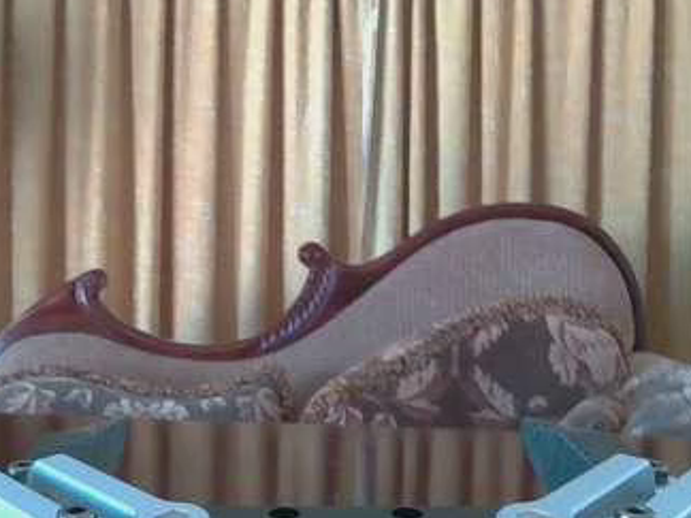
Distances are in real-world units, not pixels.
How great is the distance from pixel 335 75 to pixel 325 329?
0.909m

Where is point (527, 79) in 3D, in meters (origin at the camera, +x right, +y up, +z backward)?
(0.570, 0.564, -2.660)

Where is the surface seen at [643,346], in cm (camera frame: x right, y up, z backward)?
(72.6, -21.4, -210.3)

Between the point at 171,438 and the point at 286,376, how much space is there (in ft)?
3.799

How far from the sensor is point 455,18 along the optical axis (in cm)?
264.4

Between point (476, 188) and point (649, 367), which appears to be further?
point (476, 188)

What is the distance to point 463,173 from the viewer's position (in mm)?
2681

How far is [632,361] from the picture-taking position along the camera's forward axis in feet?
6.239

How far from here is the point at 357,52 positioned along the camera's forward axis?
8.571 feet

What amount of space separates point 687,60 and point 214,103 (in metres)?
1.478

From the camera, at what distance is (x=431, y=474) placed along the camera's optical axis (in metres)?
0.753

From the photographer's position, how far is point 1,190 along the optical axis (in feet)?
8.680

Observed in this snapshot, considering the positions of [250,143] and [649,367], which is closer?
[649,367]

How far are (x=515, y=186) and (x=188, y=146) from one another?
1037 mm

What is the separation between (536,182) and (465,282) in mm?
762

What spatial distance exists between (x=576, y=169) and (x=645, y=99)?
299 millimetres

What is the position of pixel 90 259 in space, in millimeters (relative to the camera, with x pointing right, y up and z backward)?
(-811, 0, -2611)

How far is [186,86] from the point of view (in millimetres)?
2615

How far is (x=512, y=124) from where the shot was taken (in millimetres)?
2663

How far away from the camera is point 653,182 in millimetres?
2661
